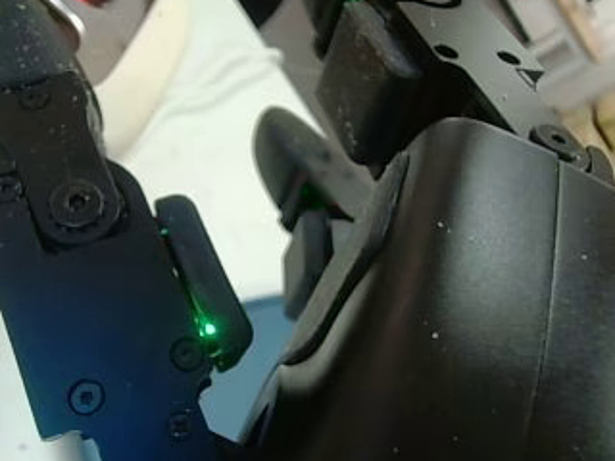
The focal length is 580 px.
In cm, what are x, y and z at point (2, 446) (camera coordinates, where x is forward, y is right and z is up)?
(25.1, -13.9, -9.9)

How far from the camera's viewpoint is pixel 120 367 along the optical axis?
2.69 inches

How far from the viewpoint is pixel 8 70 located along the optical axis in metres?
0.081

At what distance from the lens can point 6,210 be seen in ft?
0.241

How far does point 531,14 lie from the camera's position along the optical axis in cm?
291.8

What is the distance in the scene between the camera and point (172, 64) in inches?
7.84

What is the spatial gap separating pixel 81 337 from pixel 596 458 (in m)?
0.059

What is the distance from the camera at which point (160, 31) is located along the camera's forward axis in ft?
0.650

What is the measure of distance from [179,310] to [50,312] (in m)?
0.016

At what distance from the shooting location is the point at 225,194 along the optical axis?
1.521ft

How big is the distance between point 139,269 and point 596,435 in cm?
5.5

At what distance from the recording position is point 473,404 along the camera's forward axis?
0.193 feet

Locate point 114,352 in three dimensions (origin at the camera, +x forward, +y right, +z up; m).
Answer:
(0.069, -0.024, -0.015)

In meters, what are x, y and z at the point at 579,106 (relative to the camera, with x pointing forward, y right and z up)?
(2.996, 1.330, 0.606)

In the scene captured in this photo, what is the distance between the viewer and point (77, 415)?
0.217ft
